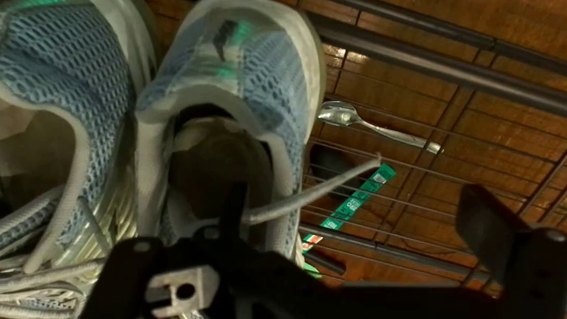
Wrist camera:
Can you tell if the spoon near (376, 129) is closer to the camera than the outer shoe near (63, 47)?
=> No
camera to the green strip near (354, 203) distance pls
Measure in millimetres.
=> 665 mm
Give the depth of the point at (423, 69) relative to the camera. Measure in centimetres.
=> 22.5 cm
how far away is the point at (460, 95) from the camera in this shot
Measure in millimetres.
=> 558 mm
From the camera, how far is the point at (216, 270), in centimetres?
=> 10.4 cm
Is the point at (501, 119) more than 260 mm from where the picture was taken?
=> Yes
